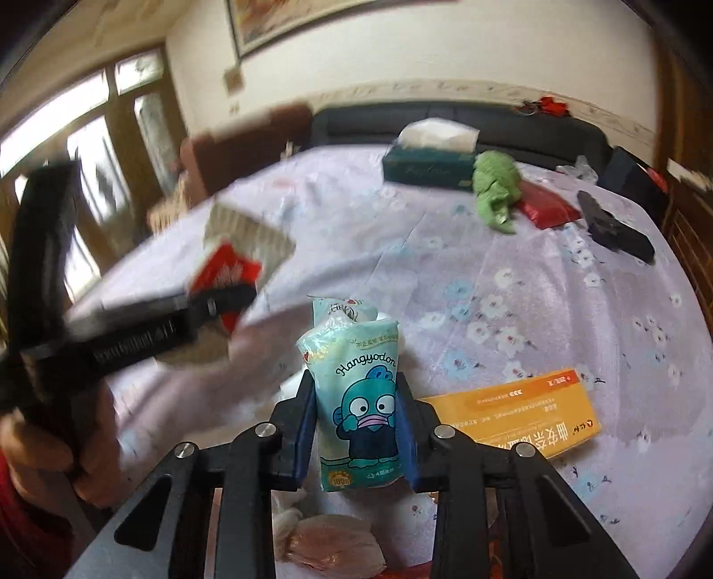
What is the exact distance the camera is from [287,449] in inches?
2.87

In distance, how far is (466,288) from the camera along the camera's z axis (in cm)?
21.2

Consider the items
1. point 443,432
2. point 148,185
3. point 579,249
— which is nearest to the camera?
point 443,432

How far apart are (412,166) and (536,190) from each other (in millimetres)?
190

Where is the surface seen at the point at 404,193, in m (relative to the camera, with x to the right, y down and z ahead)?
(0.075, -0.161, 0.360)

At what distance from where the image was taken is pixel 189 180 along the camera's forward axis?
4.392 feet

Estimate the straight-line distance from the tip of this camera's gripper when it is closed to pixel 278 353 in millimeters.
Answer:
84

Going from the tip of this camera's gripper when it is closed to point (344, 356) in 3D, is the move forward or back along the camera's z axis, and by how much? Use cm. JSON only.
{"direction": "back", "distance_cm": 2.2}

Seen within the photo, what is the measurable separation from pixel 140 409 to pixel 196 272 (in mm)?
132

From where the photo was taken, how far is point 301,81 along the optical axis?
153.1cm

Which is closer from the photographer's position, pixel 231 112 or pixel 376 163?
pixel 376 163

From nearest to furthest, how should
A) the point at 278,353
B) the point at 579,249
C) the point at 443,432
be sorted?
the point at 443,432
the point at 278,353
the point at 579,249

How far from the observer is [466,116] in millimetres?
1034

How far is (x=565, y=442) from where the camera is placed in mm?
92

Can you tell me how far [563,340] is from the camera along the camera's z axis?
15.6 cm

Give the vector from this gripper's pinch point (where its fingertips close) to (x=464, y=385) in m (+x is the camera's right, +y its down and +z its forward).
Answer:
(0.068, 0.011, 0.025)

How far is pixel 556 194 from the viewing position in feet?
0.942

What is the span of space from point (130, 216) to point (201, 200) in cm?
192.8

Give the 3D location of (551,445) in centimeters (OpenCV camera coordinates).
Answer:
(9.7, 6.7, 9.4)

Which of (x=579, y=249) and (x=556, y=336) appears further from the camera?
(x=579, y=249)

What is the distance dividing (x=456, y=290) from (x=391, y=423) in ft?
0.470

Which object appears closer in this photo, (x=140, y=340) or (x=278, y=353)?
(x=140, y=340)

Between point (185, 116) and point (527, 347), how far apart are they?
3907 mm

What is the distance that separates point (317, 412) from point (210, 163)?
165.9 cm

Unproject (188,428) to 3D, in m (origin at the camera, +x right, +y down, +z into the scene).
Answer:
(-0.114, 0.084, 0.154)

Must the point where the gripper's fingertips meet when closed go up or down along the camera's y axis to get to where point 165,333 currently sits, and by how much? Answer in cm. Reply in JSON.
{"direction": "up", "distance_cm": 2.6}

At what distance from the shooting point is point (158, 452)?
0.456 ft
